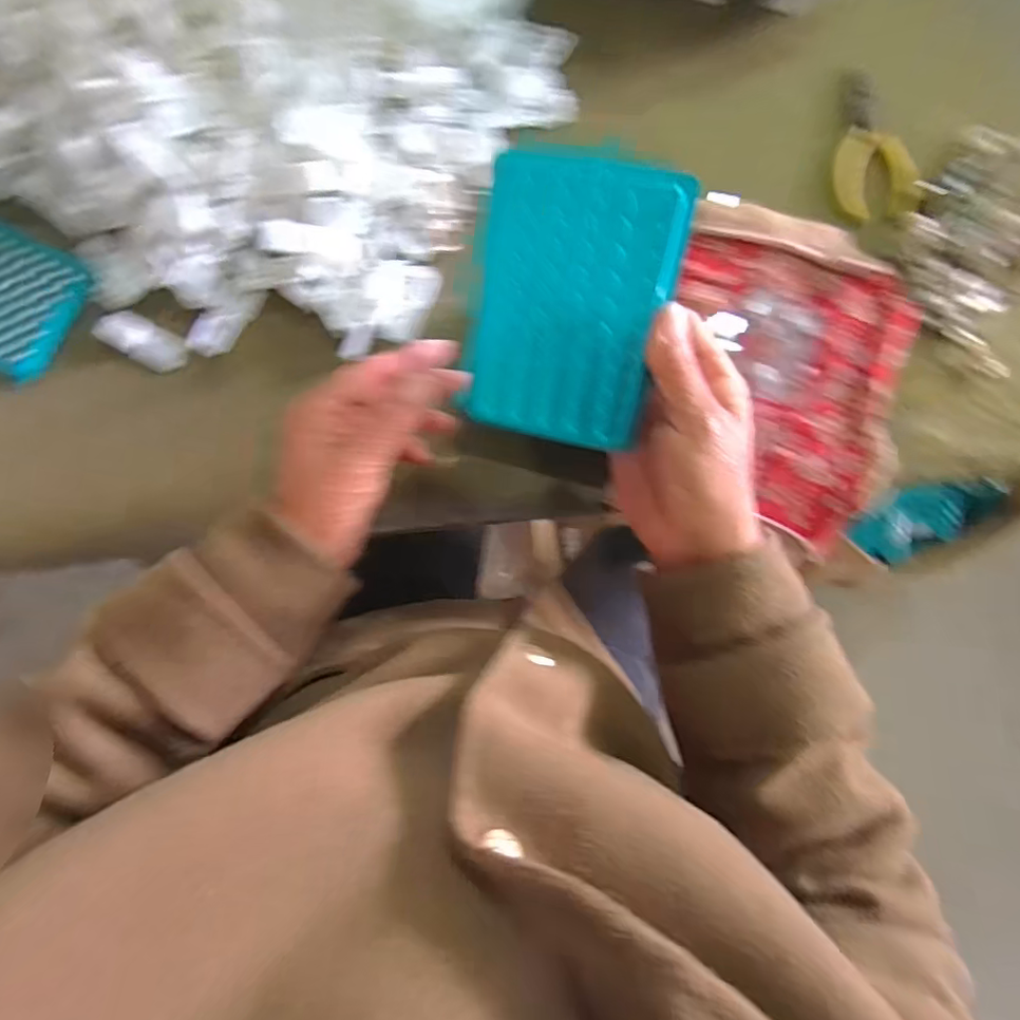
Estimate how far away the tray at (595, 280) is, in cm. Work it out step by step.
Opposite edges: (602, 153), (538, 438)
True size parallel to the image plane ≈ 14.3 cm
Size in pixels = sqrt((602 - 538)^2 + (438 - 153)^2) = 292 px
Focal length ≈ 590 px
Distance = focal length * true size / size in pixels = 590 * 14.3 / 292 = 28.9 cm
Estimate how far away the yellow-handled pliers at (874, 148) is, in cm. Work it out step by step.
Opposite edges: (858, 70), (857, 226)
True size parallel to the image plane ≈ 11.7 cm
Size in pixels = sqrt((858 - 857)^2 + (226 - 70)^2) = 156 px
Distance = focal length * true size / size in pixels = 590 * 11.7 / 156 = 44.2 cm
